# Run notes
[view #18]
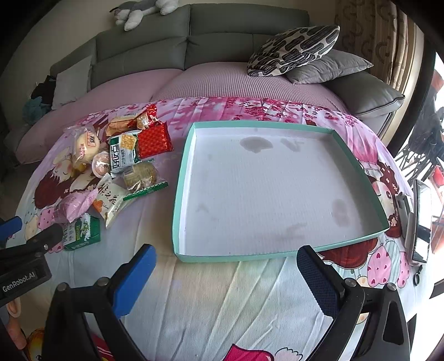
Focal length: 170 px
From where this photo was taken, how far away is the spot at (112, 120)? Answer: 29.9 centimetres
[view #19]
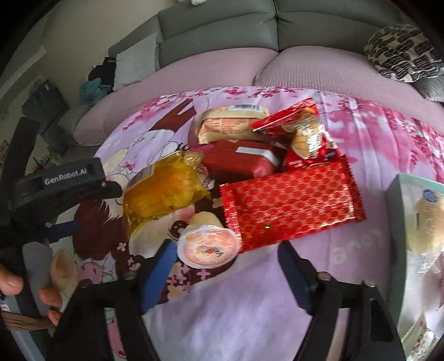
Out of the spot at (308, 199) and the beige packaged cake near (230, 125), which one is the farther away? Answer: the beige packaged cake near (230, 125)
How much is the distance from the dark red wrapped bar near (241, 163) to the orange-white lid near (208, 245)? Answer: 7.8 centimetres
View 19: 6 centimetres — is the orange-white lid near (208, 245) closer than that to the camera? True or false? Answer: false
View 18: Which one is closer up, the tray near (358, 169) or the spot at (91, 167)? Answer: the tray near (358, 169)
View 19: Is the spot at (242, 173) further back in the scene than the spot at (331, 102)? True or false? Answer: false
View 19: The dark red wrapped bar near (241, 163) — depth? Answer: 15.1 centimetres
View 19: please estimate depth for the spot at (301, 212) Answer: 12.2 centimetres
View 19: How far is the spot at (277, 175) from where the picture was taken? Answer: 13.2 centimetres
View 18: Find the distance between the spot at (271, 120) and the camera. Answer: 33.8 centimetres
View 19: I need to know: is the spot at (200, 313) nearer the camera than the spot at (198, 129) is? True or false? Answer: true
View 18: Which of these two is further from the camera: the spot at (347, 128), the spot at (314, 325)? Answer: the spot at (347, 128)
